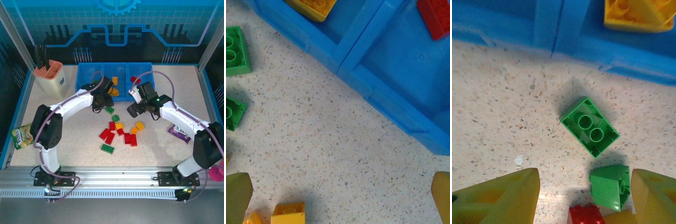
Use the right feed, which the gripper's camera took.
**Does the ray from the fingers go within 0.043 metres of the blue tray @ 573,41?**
No.

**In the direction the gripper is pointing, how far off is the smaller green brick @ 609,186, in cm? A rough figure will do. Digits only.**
5

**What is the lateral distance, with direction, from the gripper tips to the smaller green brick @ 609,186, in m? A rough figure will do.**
right 0.02

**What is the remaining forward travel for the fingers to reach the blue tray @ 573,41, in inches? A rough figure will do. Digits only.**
2

